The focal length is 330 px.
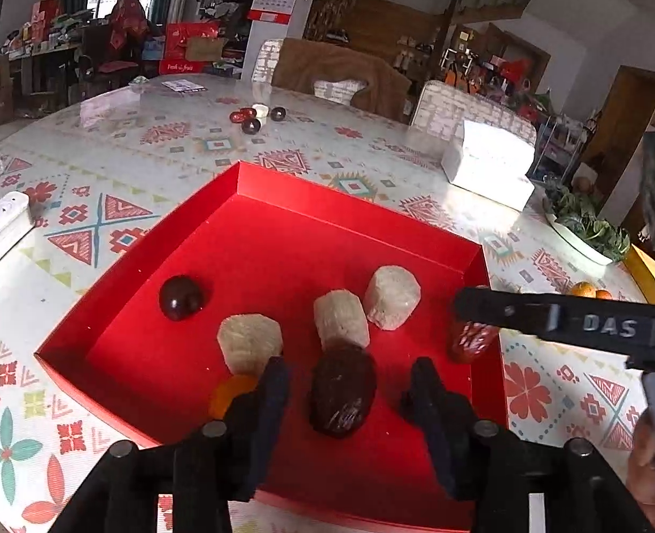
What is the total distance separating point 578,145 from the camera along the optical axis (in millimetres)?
2857

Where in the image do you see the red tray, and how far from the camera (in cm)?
[267,186], 28.4 cm

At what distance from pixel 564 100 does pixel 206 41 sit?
457.5cm

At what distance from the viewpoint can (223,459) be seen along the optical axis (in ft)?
0.231

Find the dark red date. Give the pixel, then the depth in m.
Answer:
(343,389), 0.144 m

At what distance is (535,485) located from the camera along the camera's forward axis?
5.6 cm

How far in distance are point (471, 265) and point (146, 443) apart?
269 mm

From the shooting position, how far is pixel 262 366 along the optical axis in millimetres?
153

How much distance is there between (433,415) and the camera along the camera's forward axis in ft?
0.274

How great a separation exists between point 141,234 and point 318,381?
0.183 meters

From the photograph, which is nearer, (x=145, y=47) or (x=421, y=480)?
(x=421, y=480)

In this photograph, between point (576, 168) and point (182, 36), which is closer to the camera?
point (182, 36)

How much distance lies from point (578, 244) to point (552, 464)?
0.514 m

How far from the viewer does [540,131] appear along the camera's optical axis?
3.095m

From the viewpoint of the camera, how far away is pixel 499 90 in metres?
2.405

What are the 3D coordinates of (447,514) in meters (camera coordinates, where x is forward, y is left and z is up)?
(0.122, -0.058, -0.124)

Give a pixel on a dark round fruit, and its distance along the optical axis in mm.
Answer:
[180,297], 170 mm

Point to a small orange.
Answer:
(232, 395)

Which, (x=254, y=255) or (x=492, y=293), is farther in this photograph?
(x=254, y=255)

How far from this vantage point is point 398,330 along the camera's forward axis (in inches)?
8.43

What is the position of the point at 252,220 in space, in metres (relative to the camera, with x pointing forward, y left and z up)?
(0.269, 0.062, 0.038)
